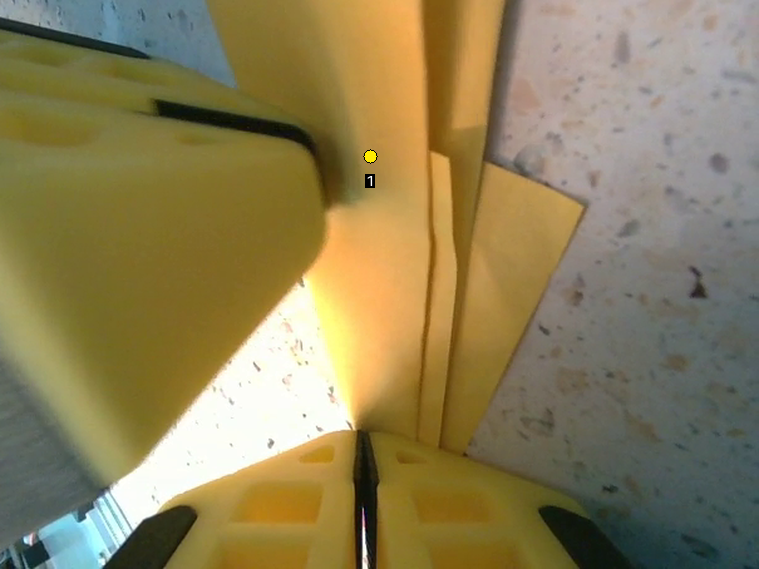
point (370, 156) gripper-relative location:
0.0 cm to the right, then 5.7 cm up, then 0.3 cm back
